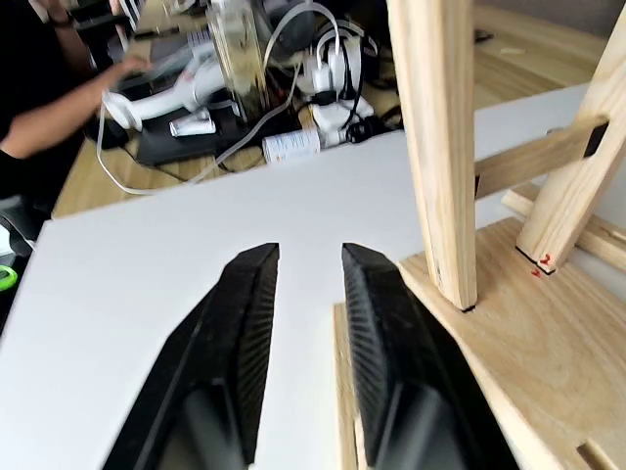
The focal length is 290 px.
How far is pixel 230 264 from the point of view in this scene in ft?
0.26

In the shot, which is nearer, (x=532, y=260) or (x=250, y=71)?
(x=532, y=260)

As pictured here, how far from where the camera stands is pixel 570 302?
0.800 feet

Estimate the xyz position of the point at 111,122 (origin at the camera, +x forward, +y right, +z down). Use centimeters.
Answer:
(57.1, -38.4, -23.2)

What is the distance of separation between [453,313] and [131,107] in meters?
0.61

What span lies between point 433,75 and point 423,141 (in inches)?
1.40

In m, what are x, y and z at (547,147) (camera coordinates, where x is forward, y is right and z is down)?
(0.197, 0.157, -0.064)

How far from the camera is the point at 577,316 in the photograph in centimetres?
23.5

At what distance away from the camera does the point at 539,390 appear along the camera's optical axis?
0.676 feet

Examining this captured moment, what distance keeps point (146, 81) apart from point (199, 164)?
23.5cm

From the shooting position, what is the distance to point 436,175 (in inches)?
6.68

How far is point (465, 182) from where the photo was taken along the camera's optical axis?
16.9 centimetres

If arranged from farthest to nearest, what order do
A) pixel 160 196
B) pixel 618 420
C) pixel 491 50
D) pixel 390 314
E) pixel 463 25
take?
pixel 491 50
pixel 160 196
pixel 618 420
pixel 463 25
pixel 390 314

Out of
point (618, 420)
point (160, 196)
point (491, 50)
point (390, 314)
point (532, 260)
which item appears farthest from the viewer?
point (491, 50)

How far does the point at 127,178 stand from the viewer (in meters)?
0.51

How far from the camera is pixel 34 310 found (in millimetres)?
335

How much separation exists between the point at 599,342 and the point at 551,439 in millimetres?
86

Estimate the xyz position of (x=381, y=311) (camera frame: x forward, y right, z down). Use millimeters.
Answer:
(63, 15, 15)

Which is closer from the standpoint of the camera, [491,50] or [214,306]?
[214,306]

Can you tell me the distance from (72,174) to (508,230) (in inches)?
26.81

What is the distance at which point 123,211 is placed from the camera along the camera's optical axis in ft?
1.46

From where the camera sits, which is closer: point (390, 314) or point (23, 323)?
point (390, 314)

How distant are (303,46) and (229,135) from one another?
22.1 centimetres
